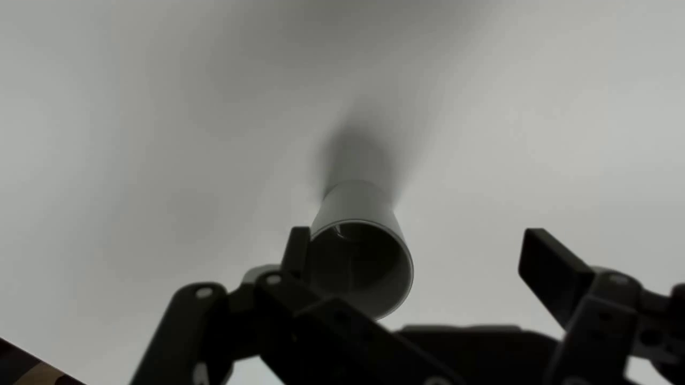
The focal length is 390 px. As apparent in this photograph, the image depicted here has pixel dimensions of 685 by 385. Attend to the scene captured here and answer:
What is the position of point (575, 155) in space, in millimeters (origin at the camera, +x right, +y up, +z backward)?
(216, 36, -367)

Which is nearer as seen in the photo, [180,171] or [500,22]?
[500,22]

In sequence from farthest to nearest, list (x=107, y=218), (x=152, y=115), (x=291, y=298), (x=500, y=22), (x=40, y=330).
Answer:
(x=40, y=330)
(x=107, y=218)
(x=152, y=115)
(x=500, y=22)
(x=291, y=298)

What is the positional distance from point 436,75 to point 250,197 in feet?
0.696

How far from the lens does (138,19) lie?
34.5cm

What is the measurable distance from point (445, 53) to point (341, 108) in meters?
0.103

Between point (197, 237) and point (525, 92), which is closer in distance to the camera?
point (525, 92)

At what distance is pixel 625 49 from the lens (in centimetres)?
33.7

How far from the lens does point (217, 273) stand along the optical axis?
42.4cm

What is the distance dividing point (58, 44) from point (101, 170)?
0.119 metres

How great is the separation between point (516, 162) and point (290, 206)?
22.2 cm

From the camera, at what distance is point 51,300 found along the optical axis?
0.444 m

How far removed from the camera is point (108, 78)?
14.23 inches

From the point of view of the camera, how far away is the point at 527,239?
0.156 m

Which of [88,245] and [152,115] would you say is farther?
[88,245]

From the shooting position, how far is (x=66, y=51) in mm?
355

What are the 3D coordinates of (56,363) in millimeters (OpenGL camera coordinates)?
(-348, -205, -474)

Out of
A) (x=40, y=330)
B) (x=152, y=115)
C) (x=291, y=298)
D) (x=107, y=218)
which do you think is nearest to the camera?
(x=291, y=298)

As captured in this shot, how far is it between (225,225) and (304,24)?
0.690 feet

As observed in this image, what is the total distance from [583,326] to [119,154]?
40.9cm

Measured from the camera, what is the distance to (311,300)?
0.102 metres

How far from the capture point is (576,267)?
0.414 feet

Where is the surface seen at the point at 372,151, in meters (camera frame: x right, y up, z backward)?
(0.026, 0.041, -0.374)
